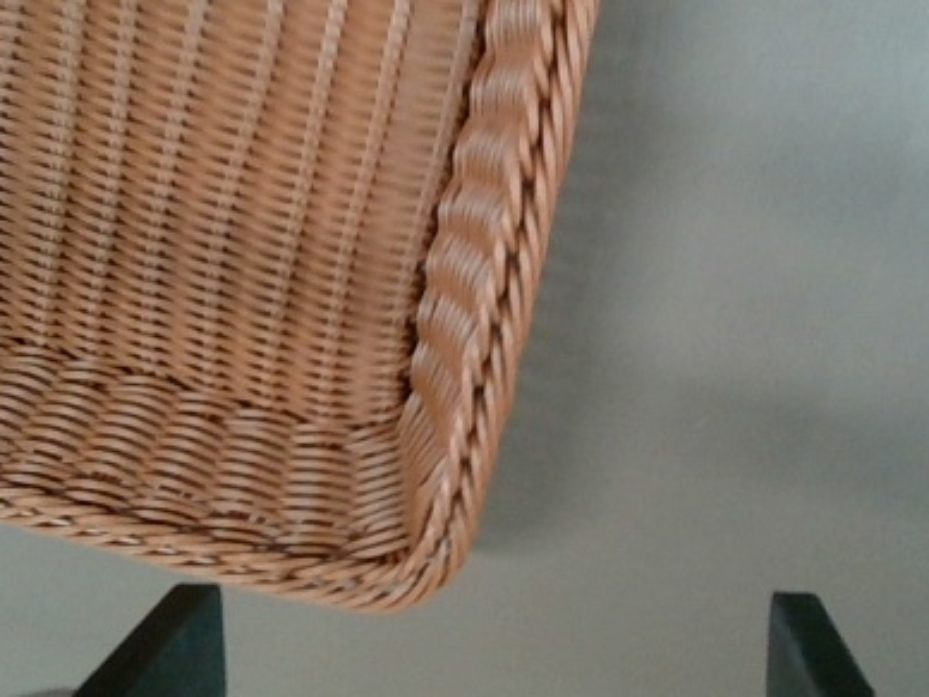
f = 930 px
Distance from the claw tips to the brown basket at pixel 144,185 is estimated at 23.1 centimeters.
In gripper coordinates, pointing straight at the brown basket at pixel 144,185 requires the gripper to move up.
